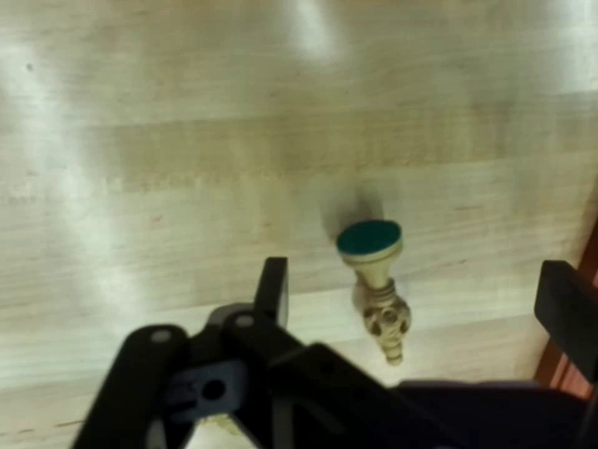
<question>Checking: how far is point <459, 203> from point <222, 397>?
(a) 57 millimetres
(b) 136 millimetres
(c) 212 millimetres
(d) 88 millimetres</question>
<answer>(b)</answer>
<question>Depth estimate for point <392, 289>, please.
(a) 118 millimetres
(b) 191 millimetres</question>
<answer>(b)</answer>
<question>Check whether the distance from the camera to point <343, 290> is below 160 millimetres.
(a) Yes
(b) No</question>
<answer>(b)</answer>
